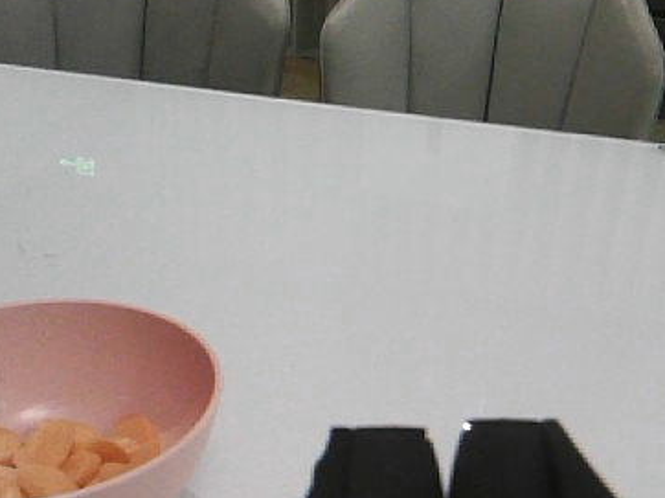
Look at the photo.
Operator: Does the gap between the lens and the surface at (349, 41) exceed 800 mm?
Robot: Yes
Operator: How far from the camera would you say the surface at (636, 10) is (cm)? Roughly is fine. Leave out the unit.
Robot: 112
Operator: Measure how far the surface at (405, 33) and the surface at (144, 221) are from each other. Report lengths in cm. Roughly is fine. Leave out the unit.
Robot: 69
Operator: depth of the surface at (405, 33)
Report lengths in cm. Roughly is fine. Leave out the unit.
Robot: 122
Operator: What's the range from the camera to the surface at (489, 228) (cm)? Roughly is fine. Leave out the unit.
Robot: 65
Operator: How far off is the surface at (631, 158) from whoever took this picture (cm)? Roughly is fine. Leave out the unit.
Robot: 80
